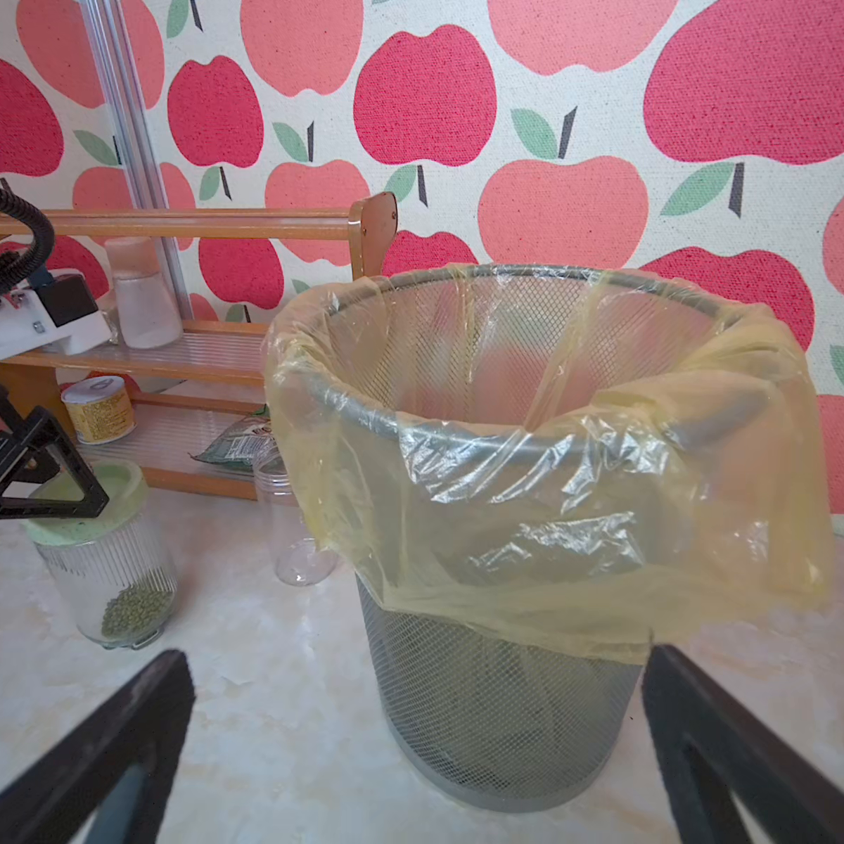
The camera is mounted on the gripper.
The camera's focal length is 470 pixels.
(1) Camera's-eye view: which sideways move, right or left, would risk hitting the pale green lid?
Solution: left
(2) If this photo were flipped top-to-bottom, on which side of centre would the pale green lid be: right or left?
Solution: left
